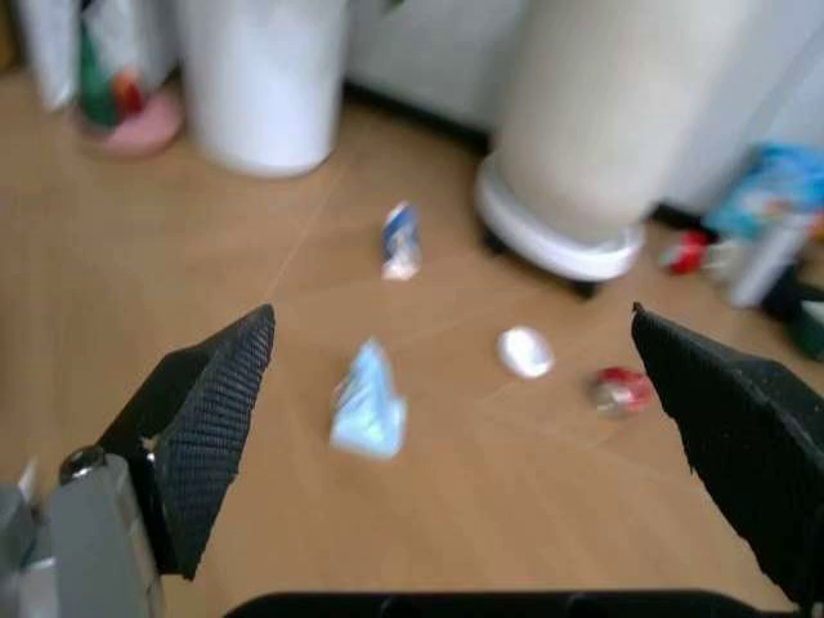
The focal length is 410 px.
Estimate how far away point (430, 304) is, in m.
0.824
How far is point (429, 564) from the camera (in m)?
0.518
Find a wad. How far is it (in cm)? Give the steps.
Pixel: (370, 403)
Edge pixels: (338, 391), (406, 404)
Span in the image = sqrt((406 - 338)^2 + (404 - 391)^2) = 69 px
Physical span: about 10.8 cm
Distance = focal length * physical span / span in the image = 410 * 10.8 / 69 = 64.2 cm
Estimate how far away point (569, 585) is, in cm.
54.4
